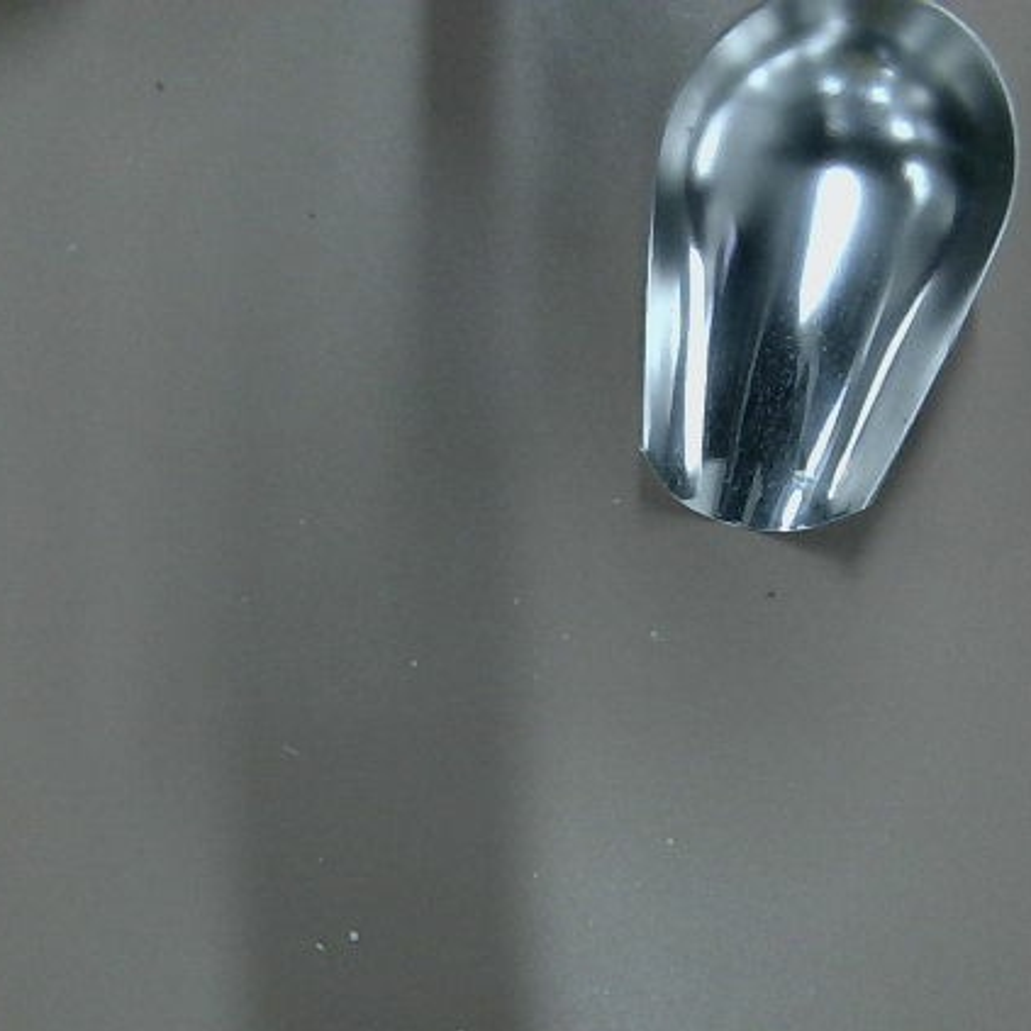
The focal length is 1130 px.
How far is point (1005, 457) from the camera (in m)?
0.345
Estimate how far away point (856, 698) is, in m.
0.346
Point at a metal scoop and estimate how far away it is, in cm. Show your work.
Location: (837, 147)
Opposite edges: (653, 244), (980, 281)
Apparent size = sqrt((980 - 653)**2 + (281 - 244)**2) = 329 px
Actual size ~ 9.2 cm
Distance from the camera = focal length * actual size / apparent size = 1130 * 9.2 / 329 = 31.6 cm
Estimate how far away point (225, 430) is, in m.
0.357
